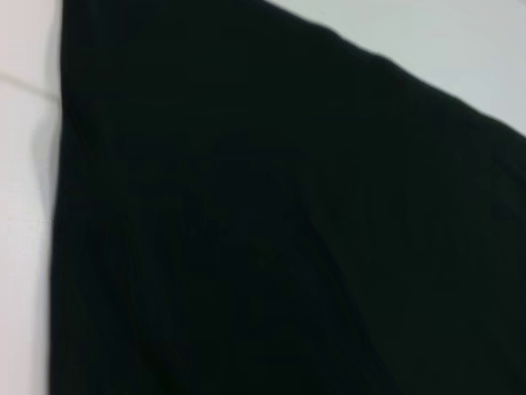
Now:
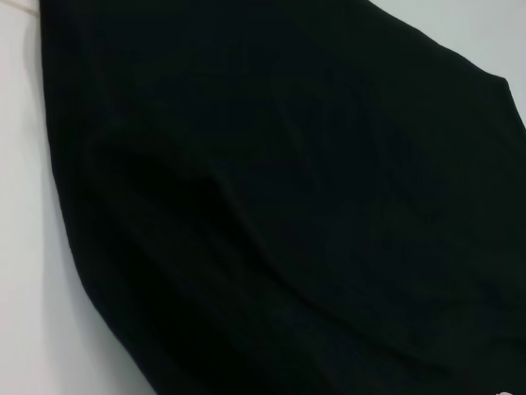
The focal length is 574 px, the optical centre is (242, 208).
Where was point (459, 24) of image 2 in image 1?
[505, 96]
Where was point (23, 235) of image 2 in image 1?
[18, 348]
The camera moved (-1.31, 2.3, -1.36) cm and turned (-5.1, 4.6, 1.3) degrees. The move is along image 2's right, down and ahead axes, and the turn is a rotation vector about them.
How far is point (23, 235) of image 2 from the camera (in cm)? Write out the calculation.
Same point in image 1: (18, 348)
Lens distortion: small
Without the rotation = (18, 348) rotated by (5.1, -4.6, -1.3) degrees = (-29, 304)
Shift in y = 304 - 235 = 69 px
Pixels from centre = 304 - 208 = 96 px
Depth = (focal length * move down - pixels from centre * move ahead) / shift = (574 * 2.3 - 96 * (-1.36)) / 69 = (1320.2 - (-130.56)) / 69 = 1450.76 / 69 = 21.0 cm
